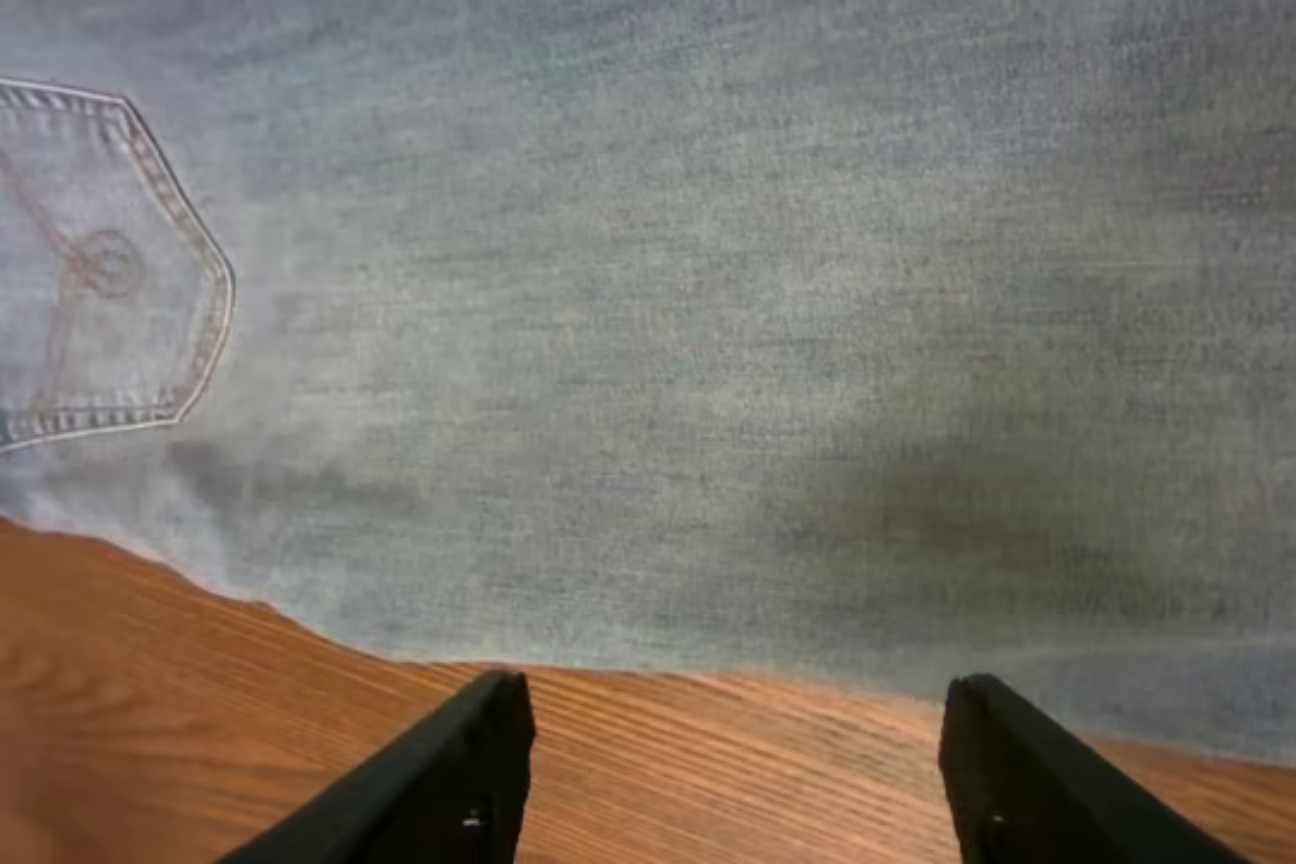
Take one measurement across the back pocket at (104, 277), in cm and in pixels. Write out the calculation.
Actual size ~ 12.2 cm
Endpoints: (104, 94), (104, 430)
Size in pixels = 430 - 94 = 336 px
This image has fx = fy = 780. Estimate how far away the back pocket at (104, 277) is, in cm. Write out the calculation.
Distance = focal length * actual size / size in pixels = 780 * 12.2 / 336 = 28.3 cm
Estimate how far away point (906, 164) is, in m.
0.183
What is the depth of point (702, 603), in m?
0.230
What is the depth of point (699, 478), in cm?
22.2
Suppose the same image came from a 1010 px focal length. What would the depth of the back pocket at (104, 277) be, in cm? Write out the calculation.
Distance = focal length * actual size / size in pixels = 1010 * 12.2 / 336 = 36.7 cm
